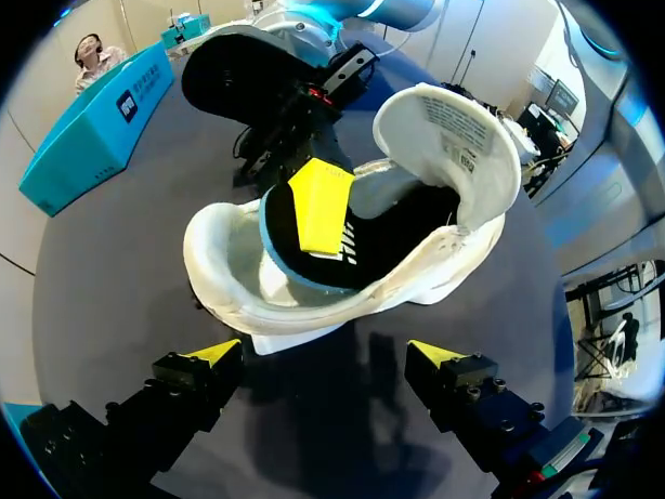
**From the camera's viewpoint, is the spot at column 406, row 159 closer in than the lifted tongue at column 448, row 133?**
nope

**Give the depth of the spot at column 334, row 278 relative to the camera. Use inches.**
Looks like 4.1 inches.

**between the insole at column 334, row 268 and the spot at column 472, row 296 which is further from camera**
The spot at column 472, row 296, I'd say.

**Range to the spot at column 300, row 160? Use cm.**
That's 10.1 centimeters.

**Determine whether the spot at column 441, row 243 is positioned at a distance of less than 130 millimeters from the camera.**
yep

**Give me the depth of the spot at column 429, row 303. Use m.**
The depth is 0.188 meters.

